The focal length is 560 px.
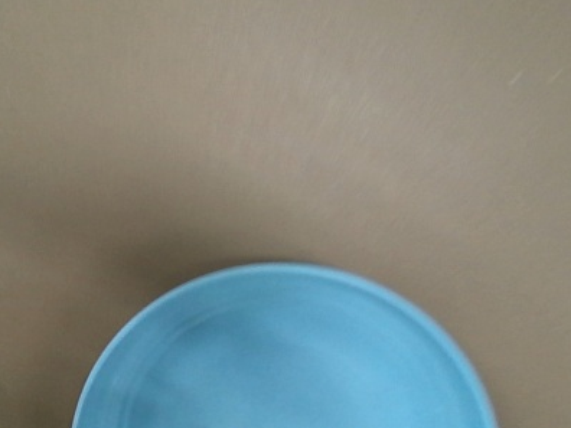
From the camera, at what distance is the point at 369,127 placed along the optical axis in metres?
0.266

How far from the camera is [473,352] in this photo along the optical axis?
27.6 centimetres

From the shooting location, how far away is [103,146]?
0.262 metres

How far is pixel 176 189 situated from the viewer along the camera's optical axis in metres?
0.264

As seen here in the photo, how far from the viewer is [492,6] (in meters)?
0.264

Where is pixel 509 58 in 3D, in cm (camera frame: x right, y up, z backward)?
(10.0, 7.0, -26.6)

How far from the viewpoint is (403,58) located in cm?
26.4

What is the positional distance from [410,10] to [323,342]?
15.7 cm

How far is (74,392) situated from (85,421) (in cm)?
2.7

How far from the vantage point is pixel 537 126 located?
0.881ft

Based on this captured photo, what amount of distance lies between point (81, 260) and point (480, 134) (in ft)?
0.649

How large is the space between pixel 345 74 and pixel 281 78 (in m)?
0.029

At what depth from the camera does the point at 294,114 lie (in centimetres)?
26.4

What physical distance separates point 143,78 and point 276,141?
69mm

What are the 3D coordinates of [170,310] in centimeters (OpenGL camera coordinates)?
(-5.2, -4.4, -24.8)

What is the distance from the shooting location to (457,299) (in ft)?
0.897

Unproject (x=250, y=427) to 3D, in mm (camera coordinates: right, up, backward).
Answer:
(-17, -105, -267)

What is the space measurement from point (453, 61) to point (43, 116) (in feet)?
0.630
